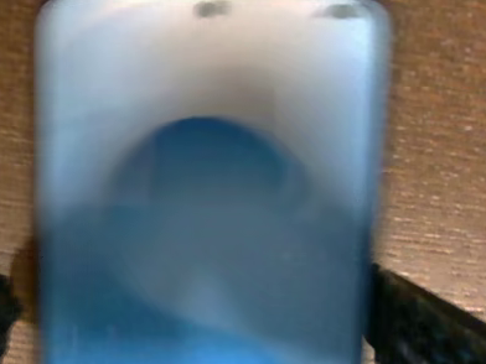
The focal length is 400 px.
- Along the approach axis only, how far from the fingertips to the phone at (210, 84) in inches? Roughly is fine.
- 1 inch
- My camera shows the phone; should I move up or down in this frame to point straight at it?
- up
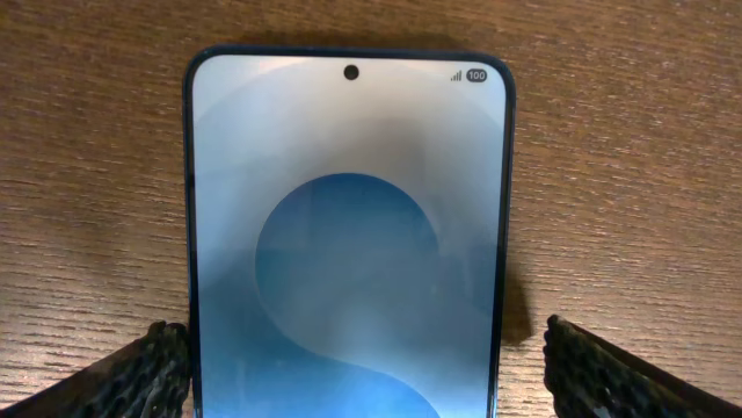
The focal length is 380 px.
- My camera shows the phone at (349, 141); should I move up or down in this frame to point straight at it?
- up
